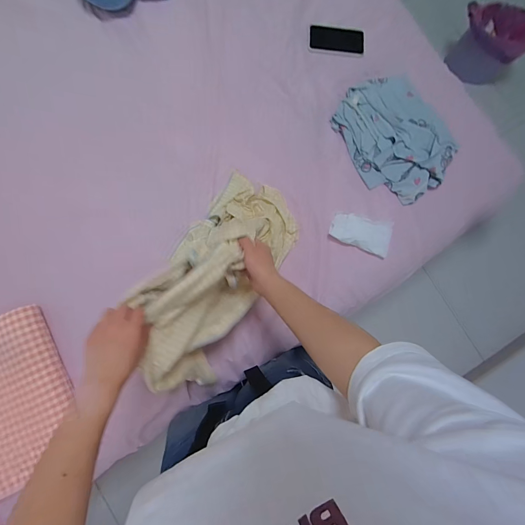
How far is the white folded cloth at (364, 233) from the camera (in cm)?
75.6
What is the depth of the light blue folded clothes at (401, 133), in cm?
77.0
